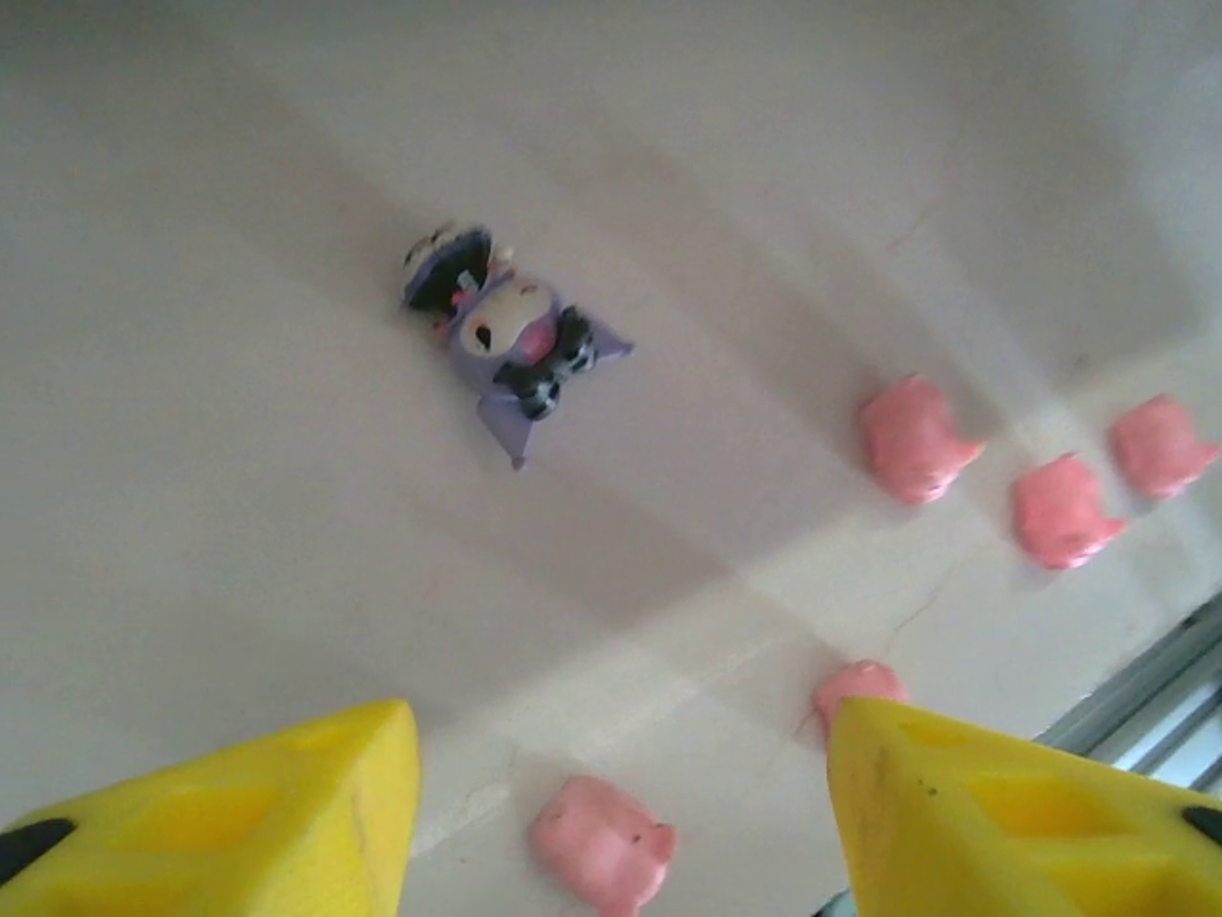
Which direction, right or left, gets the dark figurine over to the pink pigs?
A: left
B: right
B
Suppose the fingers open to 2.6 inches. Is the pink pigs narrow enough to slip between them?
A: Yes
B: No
A
